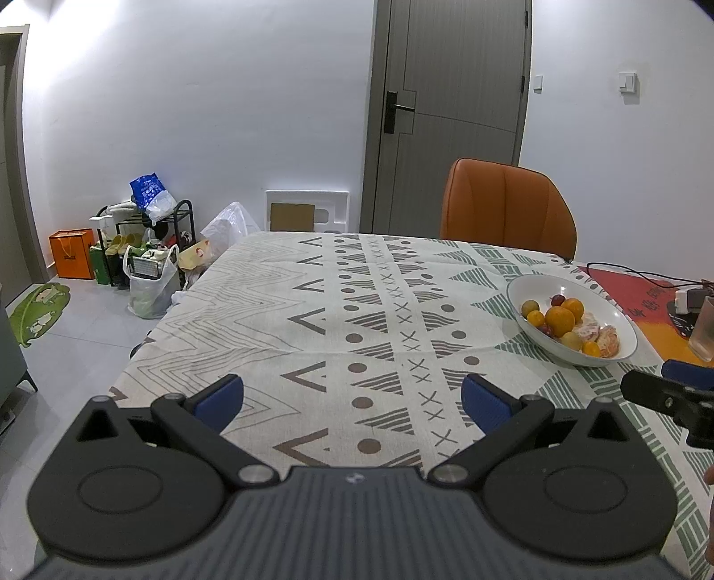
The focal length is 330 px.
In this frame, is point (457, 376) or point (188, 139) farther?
point (188, 139)

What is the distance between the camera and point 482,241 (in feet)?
2.857

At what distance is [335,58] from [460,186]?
1.161 metres

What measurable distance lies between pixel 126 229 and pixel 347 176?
1.427 metres

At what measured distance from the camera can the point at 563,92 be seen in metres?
1.121

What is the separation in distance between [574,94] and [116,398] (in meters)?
1.780

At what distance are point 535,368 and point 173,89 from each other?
2.046 m

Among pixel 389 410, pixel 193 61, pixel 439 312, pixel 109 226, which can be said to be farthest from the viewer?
pixel 109 226

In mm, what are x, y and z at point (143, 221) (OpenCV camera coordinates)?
(-1223, -440, 1608)

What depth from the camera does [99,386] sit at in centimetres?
110.1

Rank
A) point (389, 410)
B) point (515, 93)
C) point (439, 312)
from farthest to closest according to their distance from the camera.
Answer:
point (515, 93) > point (439, 312) > point (389, 410)

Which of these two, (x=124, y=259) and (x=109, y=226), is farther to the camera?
(x=109, y=226)

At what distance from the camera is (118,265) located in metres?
1.665

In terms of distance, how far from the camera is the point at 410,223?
1843 mm

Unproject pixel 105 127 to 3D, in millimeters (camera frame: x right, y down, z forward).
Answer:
(-1563, -1068, 1435)

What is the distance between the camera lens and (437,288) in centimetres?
46.0

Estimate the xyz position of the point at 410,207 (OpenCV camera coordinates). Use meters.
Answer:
(0.315, -0.507, 1.795)

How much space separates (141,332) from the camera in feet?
4.716

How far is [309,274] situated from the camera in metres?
0.481

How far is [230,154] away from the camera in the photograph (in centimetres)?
161.7

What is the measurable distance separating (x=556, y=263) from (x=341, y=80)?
1432 mm

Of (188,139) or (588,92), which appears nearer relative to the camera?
(588,92)

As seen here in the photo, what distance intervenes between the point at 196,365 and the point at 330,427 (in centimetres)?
15.1
